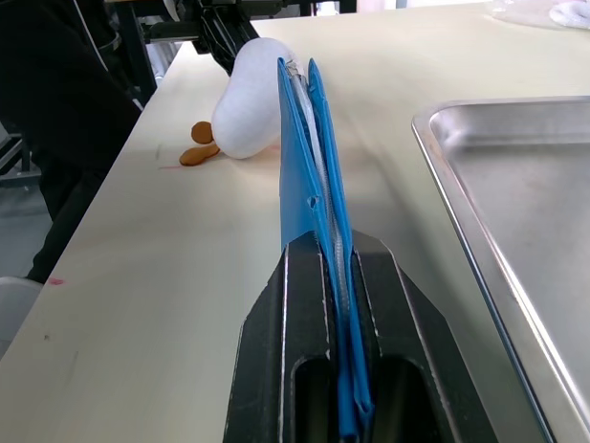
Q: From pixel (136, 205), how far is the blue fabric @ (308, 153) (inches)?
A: ~6.8 inches
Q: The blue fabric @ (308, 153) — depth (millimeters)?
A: ~103 millimeters
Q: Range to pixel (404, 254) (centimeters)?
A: ~18.3 centimeters
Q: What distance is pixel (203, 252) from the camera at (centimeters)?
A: ~19.6 centimeters
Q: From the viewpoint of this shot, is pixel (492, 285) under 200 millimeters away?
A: yes
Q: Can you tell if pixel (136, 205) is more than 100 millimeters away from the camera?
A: yes
